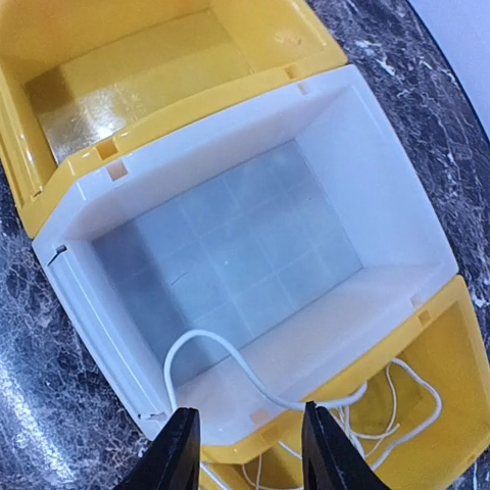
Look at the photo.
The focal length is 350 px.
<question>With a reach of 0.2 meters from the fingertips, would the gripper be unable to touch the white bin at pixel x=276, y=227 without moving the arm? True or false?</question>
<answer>false</answer>
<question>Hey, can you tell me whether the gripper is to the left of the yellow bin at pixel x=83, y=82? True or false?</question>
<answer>false</answer>
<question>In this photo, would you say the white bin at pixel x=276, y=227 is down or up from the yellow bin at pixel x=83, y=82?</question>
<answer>down</answer>
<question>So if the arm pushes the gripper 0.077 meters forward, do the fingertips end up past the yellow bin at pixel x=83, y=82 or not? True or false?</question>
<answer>false</answer>
